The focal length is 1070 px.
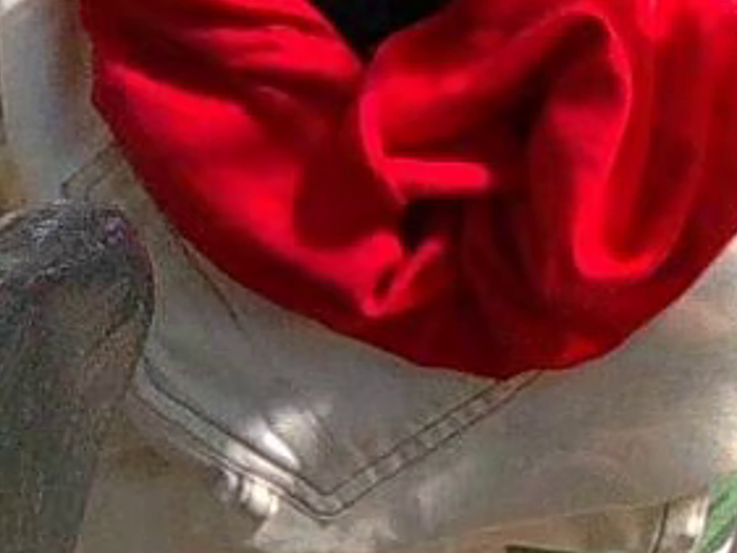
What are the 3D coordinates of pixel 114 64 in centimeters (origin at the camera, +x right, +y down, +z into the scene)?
(-7.2, -6.0, 29.6)

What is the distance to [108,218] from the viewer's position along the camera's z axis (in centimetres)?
9.6

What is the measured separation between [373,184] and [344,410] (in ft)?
0.263

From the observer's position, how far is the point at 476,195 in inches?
10.92

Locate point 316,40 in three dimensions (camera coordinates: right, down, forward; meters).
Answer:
(-0.015, -0.065, 0.291)

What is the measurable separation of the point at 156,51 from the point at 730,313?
18.6 cm

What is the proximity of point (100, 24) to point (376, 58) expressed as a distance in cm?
8.1

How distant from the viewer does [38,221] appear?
0.298ft

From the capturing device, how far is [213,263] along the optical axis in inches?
11.67

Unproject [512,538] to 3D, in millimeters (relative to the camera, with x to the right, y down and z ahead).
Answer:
(47, 85, 352)

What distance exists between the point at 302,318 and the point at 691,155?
0.122 meters

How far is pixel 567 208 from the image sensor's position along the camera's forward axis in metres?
0.261

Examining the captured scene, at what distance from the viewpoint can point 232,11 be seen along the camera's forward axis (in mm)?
284

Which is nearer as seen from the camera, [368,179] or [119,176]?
[368,179]

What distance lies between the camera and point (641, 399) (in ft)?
1.042

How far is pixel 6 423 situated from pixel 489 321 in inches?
8.66

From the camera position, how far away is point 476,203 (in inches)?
10.99

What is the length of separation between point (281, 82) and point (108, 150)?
0.217 feet

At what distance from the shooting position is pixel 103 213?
0.316 ft
